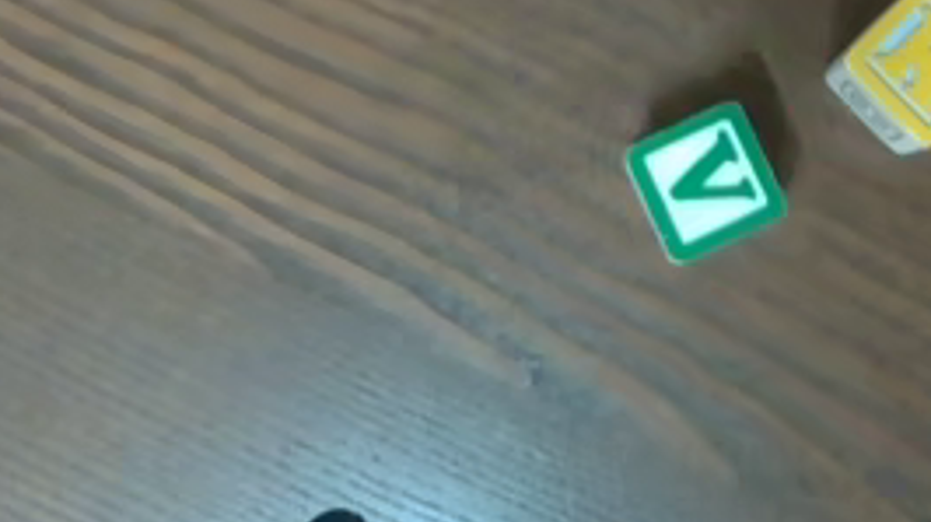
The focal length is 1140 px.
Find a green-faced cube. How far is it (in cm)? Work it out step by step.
Location: (708, 187)
Edge pixels: (645, 211), (765, 154)
Apparent size = √((765 − 645)² + (211 − 154)²) = 133 px
Physical size ≈ 3.1 cm
Depth = focal length × physical size / apparent size = 1140 × 3.1 / 133 = 26.6 cm
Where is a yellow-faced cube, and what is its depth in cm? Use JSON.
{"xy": [918, 68], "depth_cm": 27.1}
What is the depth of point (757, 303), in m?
0.299
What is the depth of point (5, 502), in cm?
29.5
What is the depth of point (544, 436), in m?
0.297
